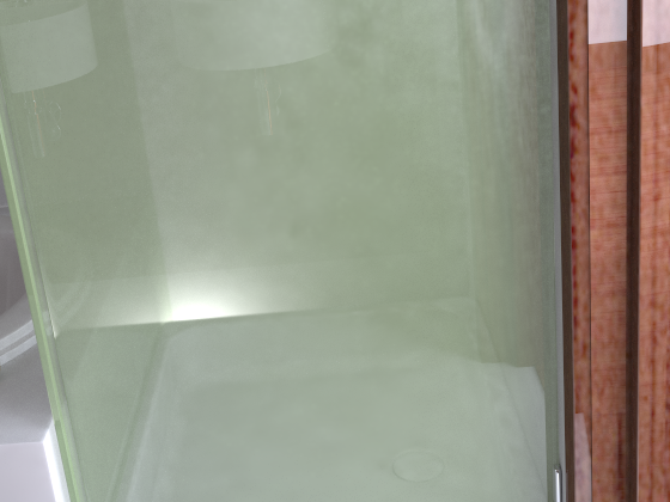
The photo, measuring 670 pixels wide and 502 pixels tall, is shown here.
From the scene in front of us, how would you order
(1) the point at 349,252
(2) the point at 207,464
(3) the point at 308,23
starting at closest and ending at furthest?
(3) the point at 308,23 < (1) the point at 349,252 < (2) the point at 207,464

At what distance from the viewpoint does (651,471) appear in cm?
150

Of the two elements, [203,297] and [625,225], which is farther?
[203,297]

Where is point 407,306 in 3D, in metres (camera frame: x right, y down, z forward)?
(0.10, 0.08, 1.54)

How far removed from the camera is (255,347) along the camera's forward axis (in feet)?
5.12

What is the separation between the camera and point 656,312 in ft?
4.62

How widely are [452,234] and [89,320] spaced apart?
540 millimetres

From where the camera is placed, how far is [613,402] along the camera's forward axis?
1.49 meters

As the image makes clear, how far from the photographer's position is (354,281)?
5.00 ft

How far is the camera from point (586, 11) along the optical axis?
128cm

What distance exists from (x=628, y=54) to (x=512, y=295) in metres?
0.40

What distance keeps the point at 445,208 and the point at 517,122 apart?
0.15m

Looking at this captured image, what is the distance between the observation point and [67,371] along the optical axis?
1571mm

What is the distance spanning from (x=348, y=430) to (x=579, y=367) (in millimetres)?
361

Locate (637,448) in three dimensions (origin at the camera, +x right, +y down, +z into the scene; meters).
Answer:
(0.41, 0.27, 1.49)

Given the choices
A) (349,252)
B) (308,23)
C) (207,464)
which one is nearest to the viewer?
(308,23)

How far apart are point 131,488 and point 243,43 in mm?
728

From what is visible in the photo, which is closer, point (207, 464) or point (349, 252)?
point (349, 252)

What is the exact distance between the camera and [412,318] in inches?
61.0

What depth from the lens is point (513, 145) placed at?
4.75ft

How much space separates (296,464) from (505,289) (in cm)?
42

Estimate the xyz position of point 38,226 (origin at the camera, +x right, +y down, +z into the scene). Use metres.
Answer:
(-0.42, -0.03, 1.48)
